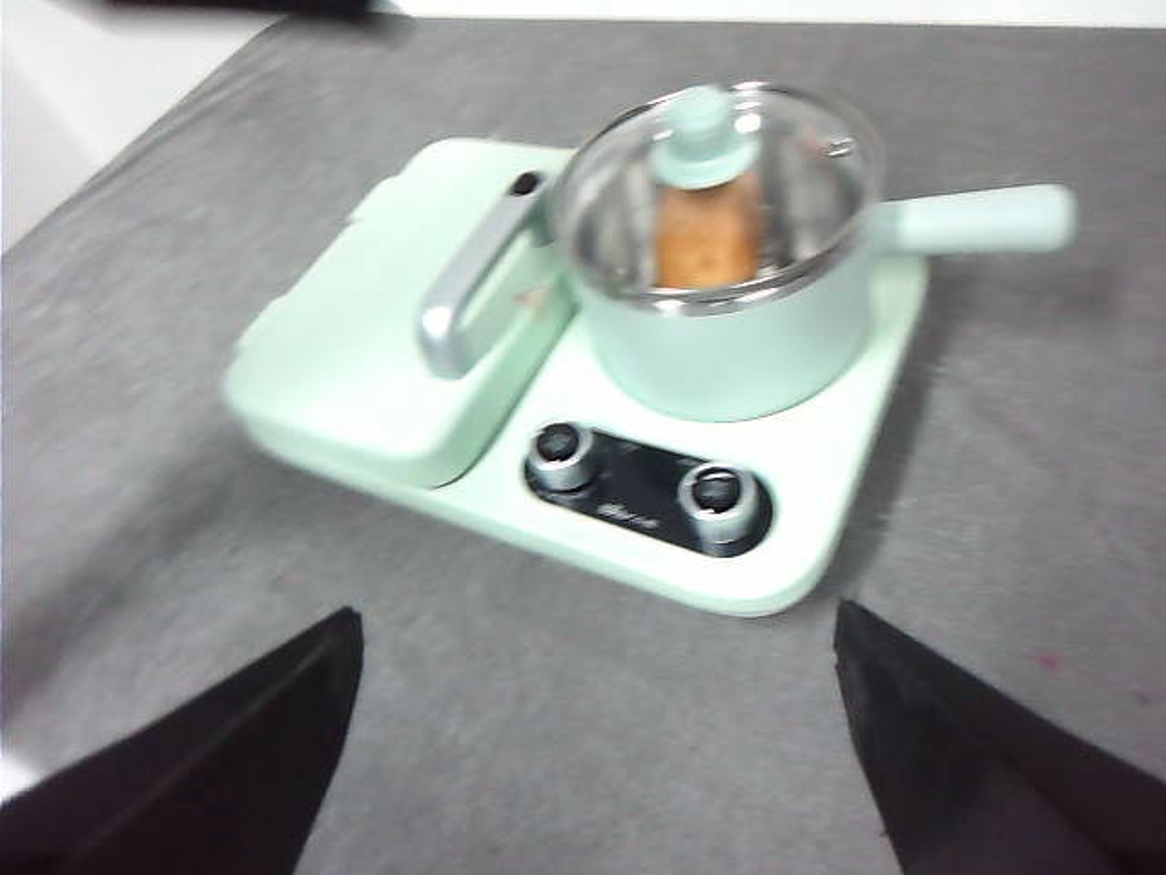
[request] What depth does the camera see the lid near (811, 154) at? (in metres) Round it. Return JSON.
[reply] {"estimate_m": 0.40}
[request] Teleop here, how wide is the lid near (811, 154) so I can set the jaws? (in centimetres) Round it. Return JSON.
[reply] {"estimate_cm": 10}
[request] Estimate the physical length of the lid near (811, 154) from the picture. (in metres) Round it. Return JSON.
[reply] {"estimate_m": 0.16}
